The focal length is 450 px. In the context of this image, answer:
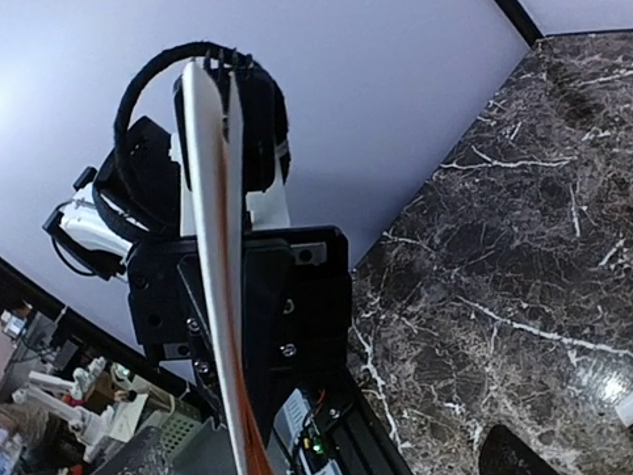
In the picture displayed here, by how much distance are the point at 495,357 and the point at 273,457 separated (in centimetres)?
37.1

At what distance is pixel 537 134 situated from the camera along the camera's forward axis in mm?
615

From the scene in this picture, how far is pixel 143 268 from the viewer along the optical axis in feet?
0.61

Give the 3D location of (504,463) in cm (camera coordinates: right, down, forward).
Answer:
(3.9, 4.8, 8.0)

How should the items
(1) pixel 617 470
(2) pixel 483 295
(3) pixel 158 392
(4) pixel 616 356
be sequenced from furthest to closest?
(3) pixel 158 392
(2) pixel 483 295
(4) pixel 616 356
(1) pixel 617 470

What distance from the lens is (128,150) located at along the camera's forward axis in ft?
0.80

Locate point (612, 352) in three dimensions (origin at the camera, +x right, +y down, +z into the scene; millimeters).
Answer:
(272, 108, 344)

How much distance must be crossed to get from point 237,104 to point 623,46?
2.275 feet

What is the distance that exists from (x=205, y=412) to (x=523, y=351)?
2.154 feet

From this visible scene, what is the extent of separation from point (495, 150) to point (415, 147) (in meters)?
0.18

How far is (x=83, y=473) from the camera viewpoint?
228.0 centimetres

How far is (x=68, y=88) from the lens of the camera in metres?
0.63

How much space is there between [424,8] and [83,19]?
1.985ft

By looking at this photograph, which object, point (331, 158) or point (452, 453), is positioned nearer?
point (452, 453)

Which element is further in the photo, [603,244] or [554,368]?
[603,244]

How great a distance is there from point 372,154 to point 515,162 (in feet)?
0.88

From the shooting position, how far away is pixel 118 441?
80.9 cm

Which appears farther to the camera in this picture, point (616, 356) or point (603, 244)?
point (603, 244)

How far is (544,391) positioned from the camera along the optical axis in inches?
14.93

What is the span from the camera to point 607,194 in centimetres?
45.0

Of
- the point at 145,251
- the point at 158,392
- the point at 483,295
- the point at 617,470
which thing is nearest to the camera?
the point at 145,251

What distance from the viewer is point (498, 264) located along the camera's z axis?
534 mm

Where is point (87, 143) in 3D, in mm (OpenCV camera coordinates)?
(-377, -152, 665)
